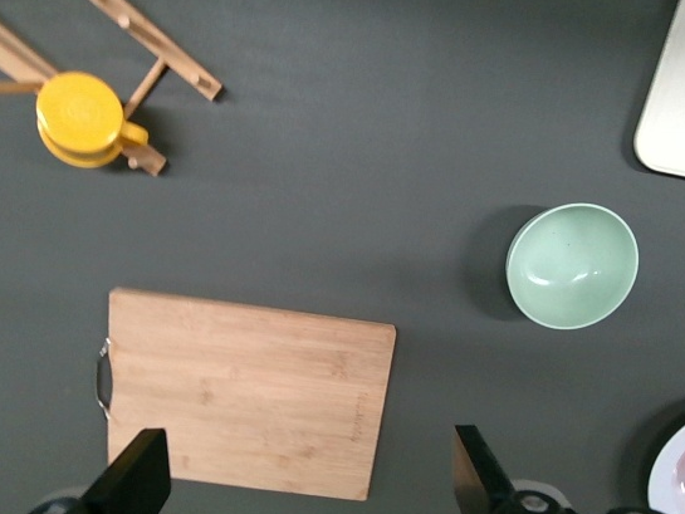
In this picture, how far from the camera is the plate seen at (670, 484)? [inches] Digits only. 23.8
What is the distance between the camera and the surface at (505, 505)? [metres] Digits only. 0.105
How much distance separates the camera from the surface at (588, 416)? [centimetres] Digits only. 59.7
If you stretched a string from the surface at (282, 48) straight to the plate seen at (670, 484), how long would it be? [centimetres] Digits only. 70.3
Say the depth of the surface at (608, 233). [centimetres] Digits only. 50.8
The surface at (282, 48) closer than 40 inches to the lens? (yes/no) yes
